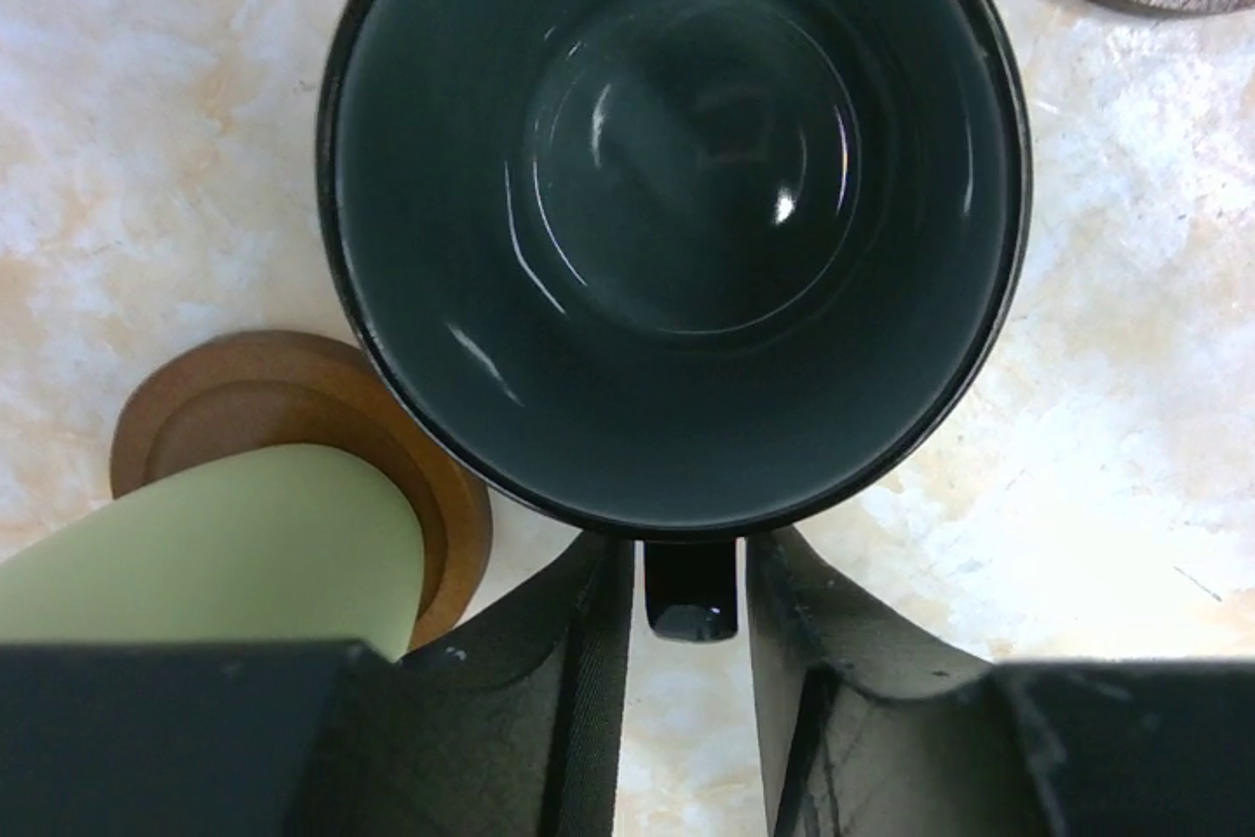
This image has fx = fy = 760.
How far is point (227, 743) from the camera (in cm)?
3.1
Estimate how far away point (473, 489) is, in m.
0.212
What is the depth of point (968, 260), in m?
0.098
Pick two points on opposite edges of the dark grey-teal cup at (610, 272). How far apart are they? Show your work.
Real size ≈ 8.7 cm
Opposite edges: (333, 272), (1017, 272)
Size in pixels = 1017 - 333 = 684 px
